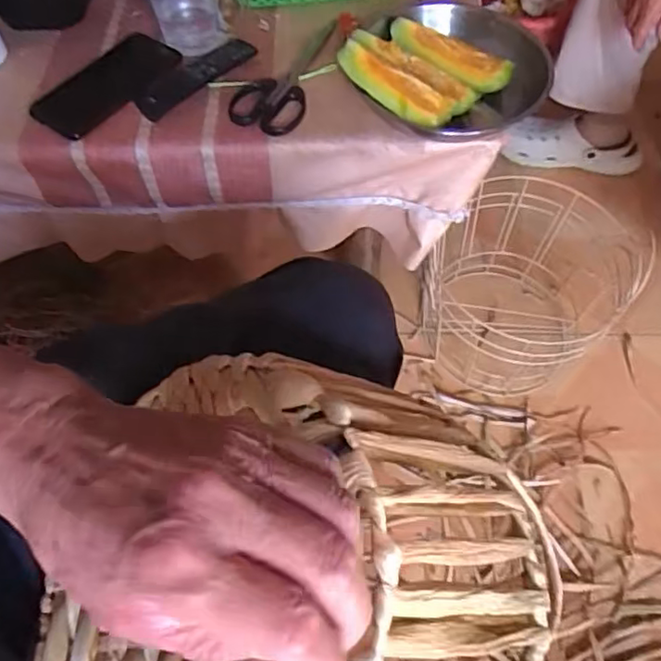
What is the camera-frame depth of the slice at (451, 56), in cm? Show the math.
Edges: (389, 34), (507, 83)
True size across the line of sight ~ 13.5 cm
Size in pixels = sqrt((507 - 389)**2 + (83 - 34)**2) = 128 px
Focal length ~ 610 px
Depth = focal length * true size / size in pixels = 610 * 13.5 / 128 = 64.3 cm
